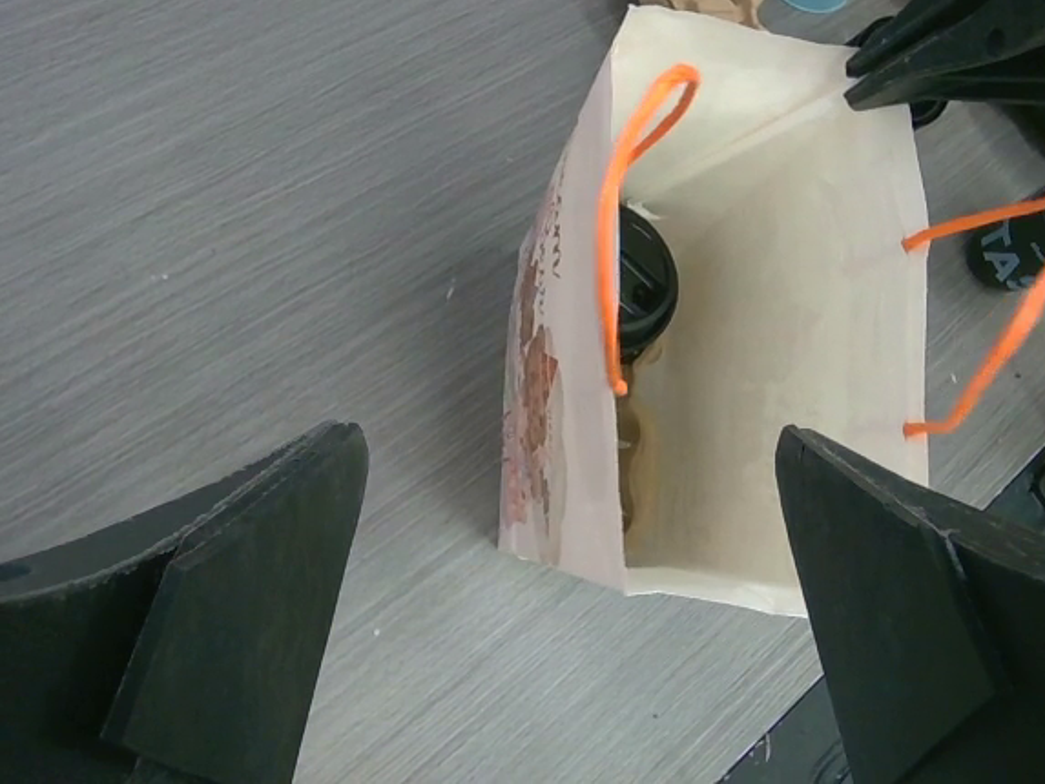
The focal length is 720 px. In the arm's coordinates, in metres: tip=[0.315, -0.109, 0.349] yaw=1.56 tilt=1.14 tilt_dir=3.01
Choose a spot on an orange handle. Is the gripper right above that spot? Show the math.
Orange handle: at (617, 159)
Going straight down, the gripper lands at: (443, 502)
Offset right in the picture: about 0.033 m
Offset up in the picture: about 0.104 m
Picture right, in the arm's axes = (cos(yaw), sin(yaw)) = (cos(1.56), sin(1.56)) = (0.011, 1.000)
Picture up, in the arm's axes = (-sin(yaw), cos(yaw)) = (-1.000, 0.011)
Move = offset right * picture right + offset up * picture up = 0.033 * (0.011, 1.000) + 0.104 * (-1.000, 0.011) = (-0.104, 0.034) m
New position = tip + move = (0.315, -0.109) + (-0.104, 0.034) = (0.211, -0.075) m
Distance to move = sqrt((-0.104)^2 + 0.034^2) = 0.109 m
Lined up (within 0.02 m)? 0.109 >= 0.02, so no
